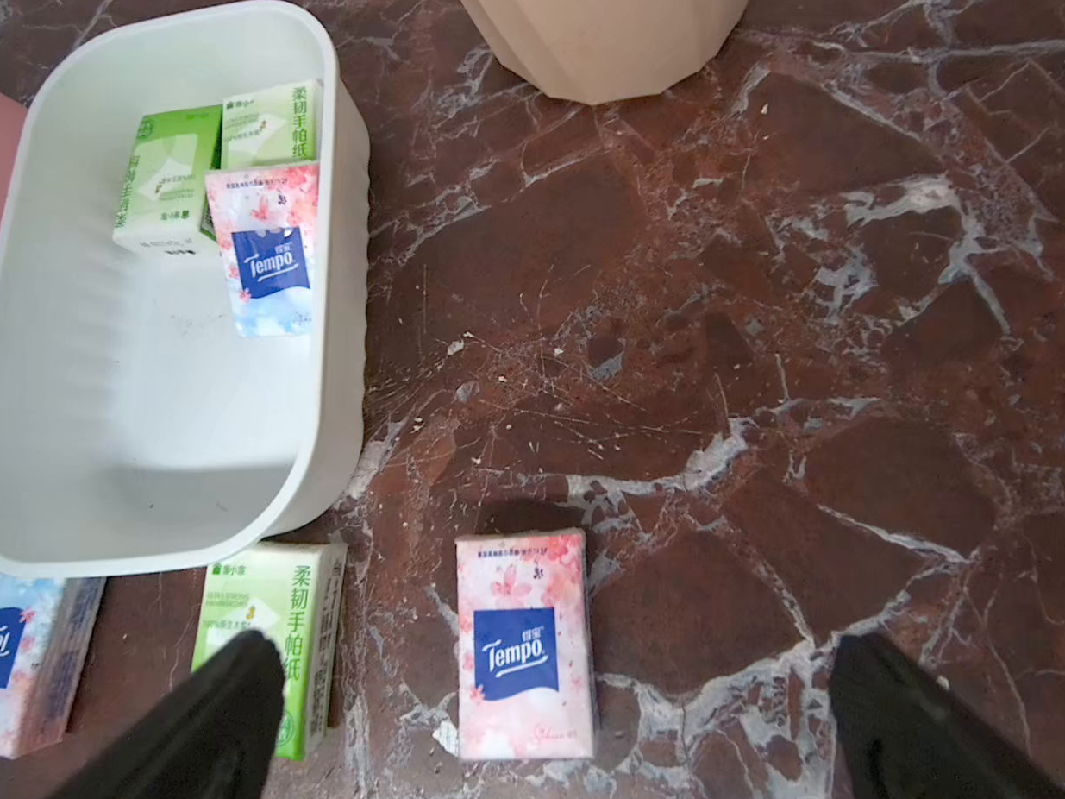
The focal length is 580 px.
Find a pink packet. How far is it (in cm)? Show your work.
Location: (525, 644)
Opposite edges: (458, 645), (589, 643)
Apparent span = √((589 - 458)² + (645 - 643)²) = 131 px
True span ≈ 5.2 cm
Distance = focal length · true span / apparent span = 580 · 5.2 / 131 = 23.0 cm
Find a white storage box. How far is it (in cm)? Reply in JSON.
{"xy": [157, 439], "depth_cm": 30.0}
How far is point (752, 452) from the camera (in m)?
0.260
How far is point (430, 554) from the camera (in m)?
0.268
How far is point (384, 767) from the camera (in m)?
0.247
